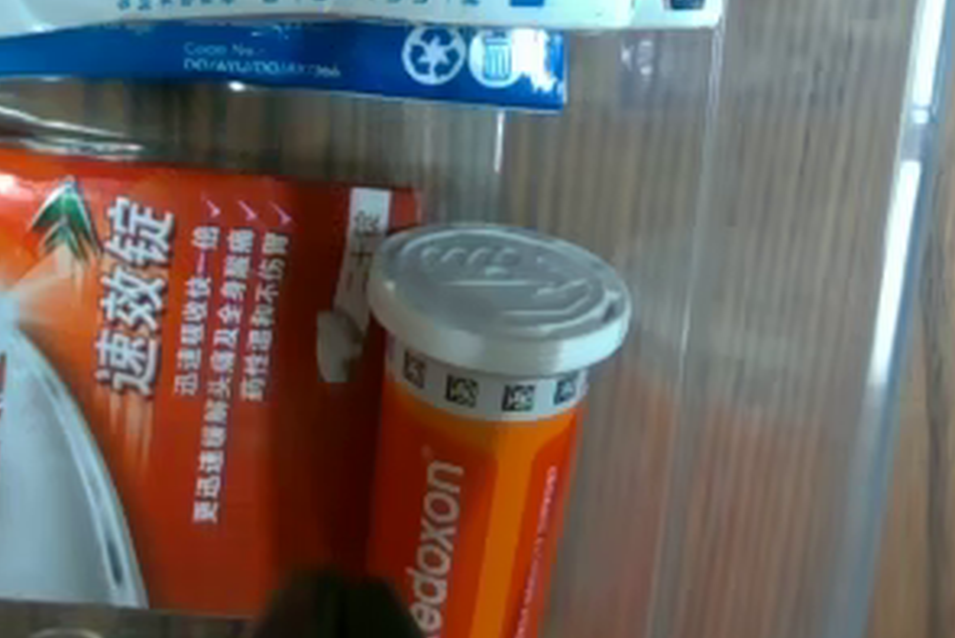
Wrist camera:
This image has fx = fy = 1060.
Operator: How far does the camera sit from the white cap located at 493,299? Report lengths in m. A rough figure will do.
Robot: 0.14 m
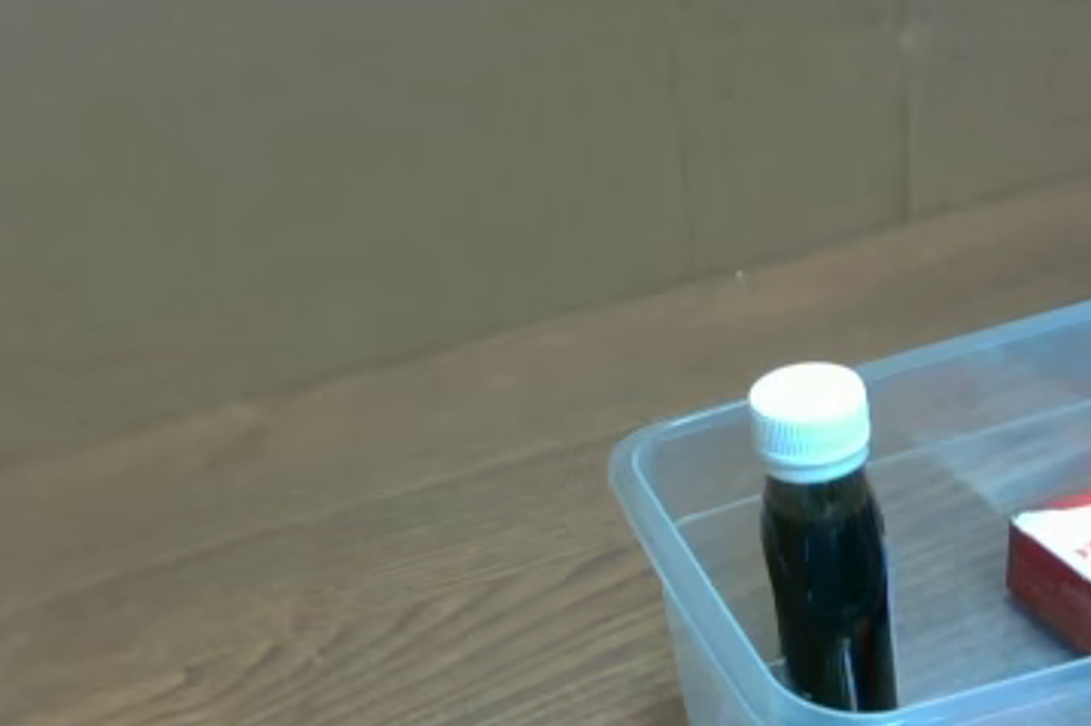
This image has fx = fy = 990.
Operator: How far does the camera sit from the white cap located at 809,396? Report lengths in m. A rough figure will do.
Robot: 0.26 m
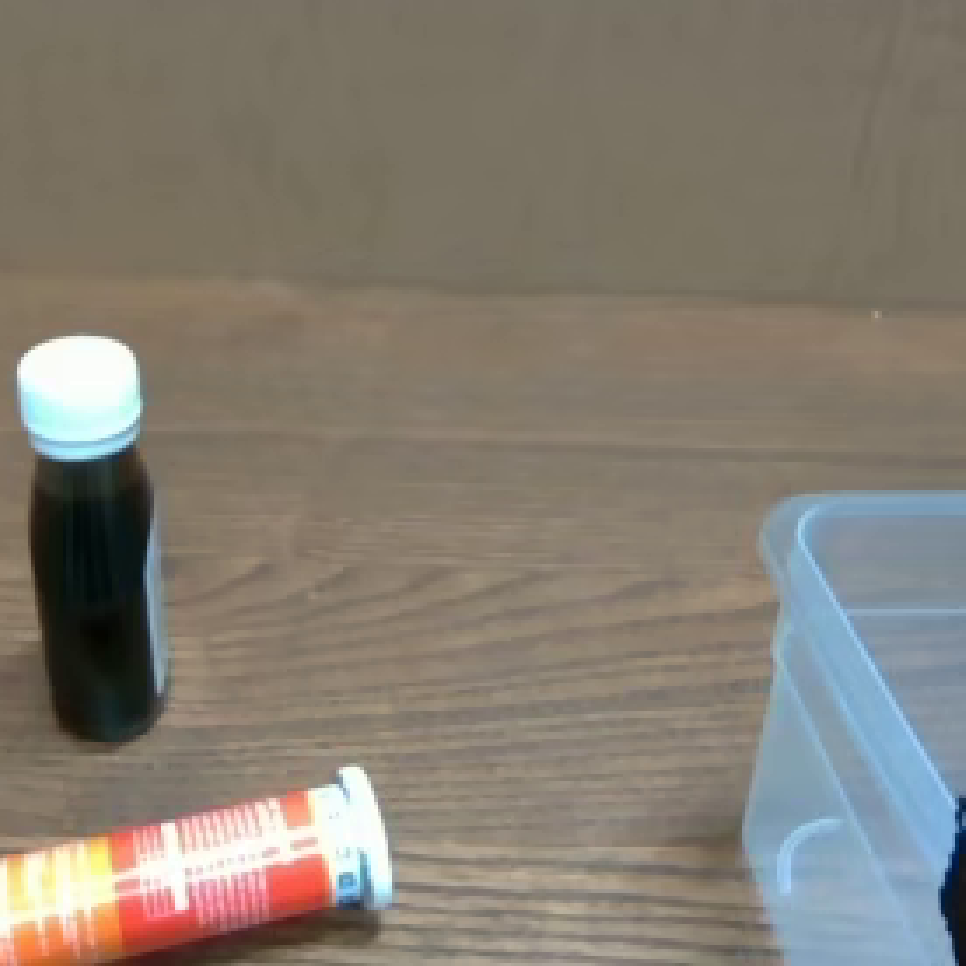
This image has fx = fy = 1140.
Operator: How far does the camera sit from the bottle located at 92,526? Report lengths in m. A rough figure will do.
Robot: 0.29 m
